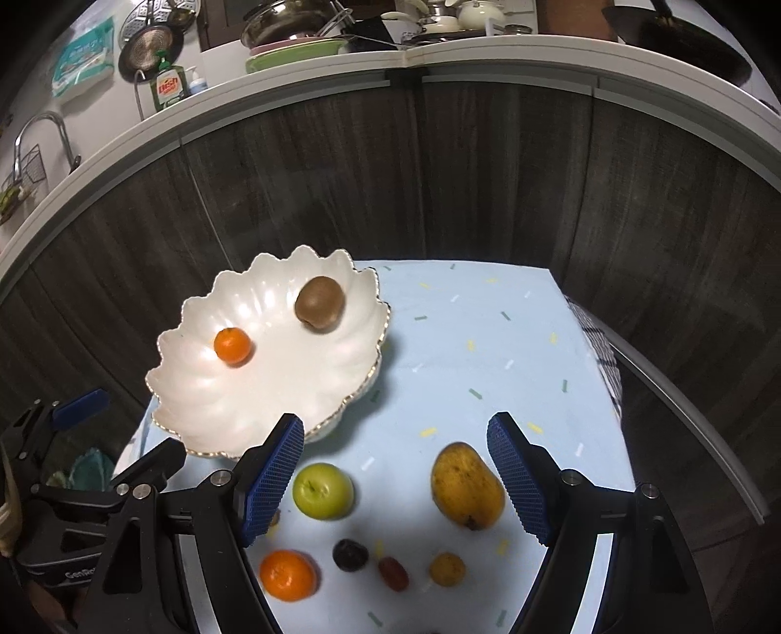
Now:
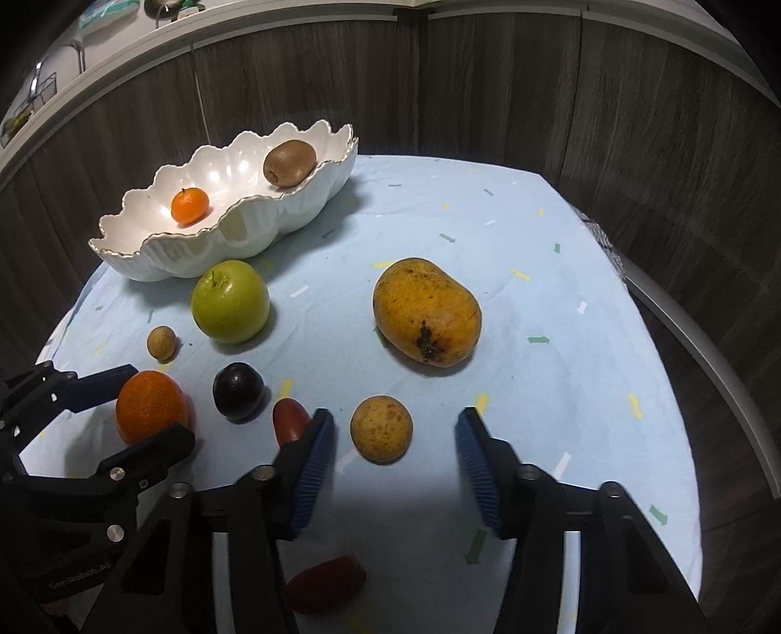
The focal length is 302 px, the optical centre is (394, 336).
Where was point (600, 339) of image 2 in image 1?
[589, 477]
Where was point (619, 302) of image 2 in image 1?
[610, 436]
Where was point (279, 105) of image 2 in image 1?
[284, 196]
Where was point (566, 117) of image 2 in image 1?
[575, 209]
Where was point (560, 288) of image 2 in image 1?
[564, 436]
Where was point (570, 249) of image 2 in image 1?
[576, 387]
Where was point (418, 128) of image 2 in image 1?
[422, 199]
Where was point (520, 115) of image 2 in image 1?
[528, 201]
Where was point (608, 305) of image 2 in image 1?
[601, 441]
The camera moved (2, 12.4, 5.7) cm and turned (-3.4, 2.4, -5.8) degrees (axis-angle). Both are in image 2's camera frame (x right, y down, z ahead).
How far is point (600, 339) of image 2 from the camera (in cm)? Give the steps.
Same point in image 1: (589, 477)
Lens distortion: too large to triangulate
Estimated depth ≈ 15.5 cm
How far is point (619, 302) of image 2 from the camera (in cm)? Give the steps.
Same point in image 1: (610, 436)
Lens distortion: too large to triangulate
Estimated depth ≈ 17.2 cm
